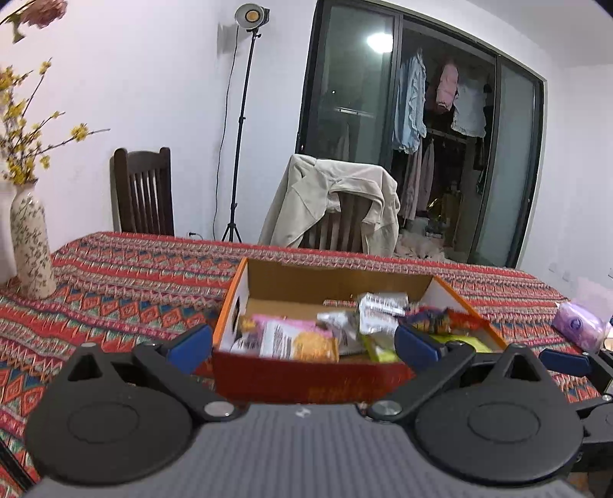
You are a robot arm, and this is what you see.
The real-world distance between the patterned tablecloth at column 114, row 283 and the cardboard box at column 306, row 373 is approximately 38.5 cm.
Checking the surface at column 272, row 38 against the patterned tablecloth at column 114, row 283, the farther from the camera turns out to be the surface at column 272, row 38.
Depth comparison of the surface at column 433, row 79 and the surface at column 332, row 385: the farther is the surface at column 433, row 79.
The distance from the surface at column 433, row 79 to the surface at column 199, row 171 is 244.0 cm.
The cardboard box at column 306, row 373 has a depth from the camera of 23.6 cm.
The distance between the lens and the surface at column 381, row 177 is 120.0 cm.
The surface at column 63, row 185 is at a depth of 48.1 cm.
